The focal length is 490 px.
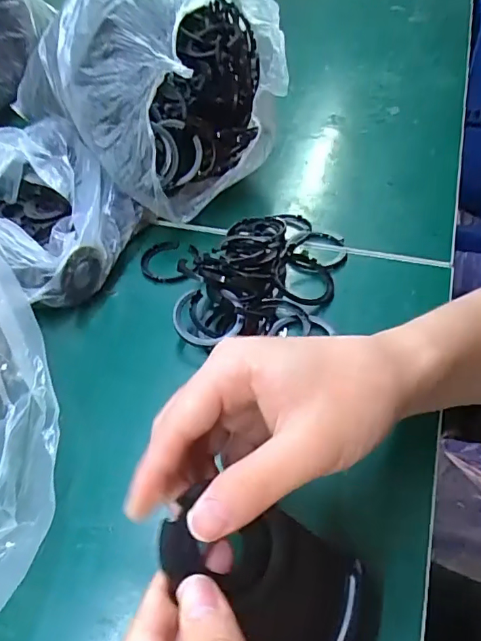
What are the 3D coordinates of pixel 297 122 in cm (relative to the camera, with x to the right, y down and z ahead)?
(6.7, -23.0, 59.8)

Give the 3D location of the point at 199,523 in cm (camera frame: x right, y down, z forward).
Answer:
(-1.5, 7.7, 17.8)

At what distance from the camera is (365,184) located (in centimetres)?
49.9

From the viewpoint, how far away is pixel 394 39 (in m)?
0.781

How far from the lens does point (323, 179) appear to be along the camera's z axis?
0.515 meters

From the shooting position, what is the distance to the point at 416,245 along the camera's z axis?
16.87 inches

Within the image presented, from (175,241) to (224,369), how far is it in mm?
268

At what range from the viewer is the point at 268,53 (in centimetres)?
46.3

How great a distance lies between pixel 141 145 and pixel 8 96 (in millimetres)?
323

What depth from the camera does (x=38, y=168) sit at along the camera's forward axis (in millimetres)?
447

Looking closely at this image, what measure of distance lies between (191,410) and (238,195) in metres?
0.330

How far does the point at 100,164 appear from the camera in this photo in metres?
0.425

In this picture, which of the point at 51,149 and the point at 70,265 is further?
the point at 51,149

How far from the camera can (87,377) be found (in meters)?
0.364

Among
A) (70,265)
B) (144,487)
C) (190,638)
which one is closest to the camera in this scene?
(190,638)

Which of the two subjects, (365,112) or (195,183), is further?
(365,112)

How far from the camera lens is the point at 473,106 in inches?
46.77

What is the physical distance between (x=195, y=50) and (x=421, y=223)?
9.94 inches

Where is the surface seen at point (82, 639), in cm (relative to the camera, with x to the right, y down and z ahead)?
(-7.7, 15.5, 22.3)

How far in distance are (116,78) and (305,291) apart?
9.06 inches

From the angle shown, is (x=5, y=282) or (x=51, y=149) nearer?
(x=5, y=282)

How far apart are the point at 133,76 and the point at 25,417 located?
0.277 m

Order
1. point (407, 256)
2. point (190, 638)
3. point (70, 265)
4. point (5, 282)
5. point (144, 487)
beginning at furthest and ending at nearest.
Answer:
1. point (407, 256)
2. point (70, 265)
3. point (5, 282)
4. point (144, 487)
5. point (190, 638)
